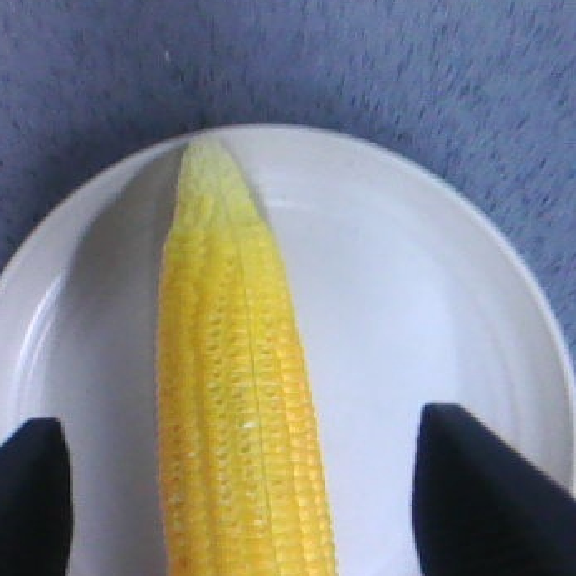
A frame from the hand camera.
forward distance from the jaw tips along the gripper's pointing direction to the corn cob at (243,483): 3.6 inches
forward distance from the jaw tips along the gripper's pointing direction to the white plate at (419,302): 6.1 inches
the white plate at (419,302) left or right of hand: right
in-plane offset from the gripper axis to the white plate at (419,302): 2.5 inches right and 1.8 inches down
